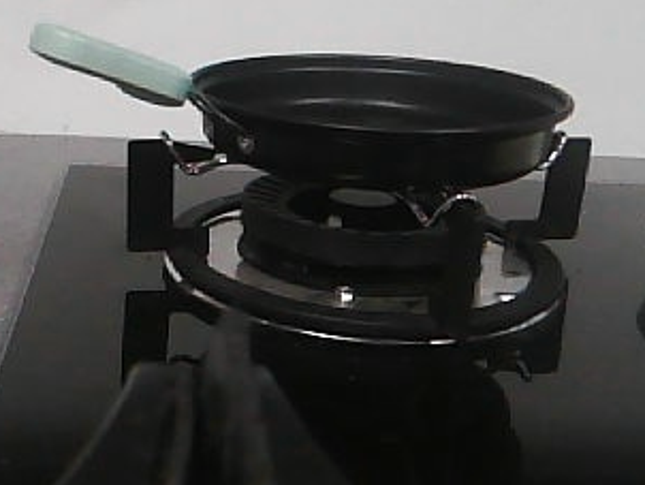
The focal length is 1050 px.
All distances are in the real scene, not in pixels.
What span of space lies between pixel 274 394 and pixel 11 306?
34.1 centimetres

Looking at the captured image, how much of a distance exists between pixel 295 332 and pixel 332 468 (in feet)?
1.036

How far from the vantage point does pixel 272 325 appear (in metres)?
0.412

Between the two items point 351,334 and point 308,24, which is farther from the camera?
point 308,24

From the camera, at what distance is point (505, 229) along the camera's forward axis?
521 millimetres

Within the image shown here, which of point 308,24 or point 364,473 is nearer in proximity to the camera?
point 364,473

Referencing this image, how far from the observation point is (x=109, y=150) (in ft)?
2.254

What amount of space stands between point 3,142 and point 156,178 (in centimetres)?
29.4

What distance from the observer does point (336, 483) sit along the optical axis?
0.090 metres

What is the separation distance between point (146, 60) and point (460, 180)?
12.6 centimetres

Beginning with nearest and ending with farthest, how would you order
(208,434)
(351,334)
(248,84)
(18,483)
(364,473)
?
(208,434) < (18,483) < (364,473) < (351,334) < (248,84)

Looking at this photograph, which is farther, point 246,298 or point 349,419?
point 246,298

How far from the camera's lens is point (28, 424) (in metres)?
0.333

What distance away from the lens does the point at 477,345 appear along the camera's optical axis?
1.375 ft

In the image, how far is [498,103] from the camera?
1.634 ft

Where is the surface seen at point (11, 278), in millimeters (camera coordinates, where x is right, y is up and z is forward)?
(-138, -16, 458)

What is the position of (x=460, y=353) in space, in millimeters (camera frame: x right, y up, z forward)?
(52, -42, 410)

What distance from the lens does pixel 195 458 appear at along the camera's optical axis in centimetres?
10.7

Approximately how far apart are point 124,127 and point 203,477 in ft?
2.096

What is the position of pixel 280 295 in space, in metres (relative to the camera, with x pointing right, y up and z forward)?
(-0.017, -0.022, 0.430)

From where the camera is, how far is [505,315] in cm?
43.3

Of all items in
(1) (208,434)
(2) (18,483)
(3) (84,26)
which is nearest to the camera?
(1) (208,434)

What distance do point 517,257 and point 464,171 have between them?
11.1cm
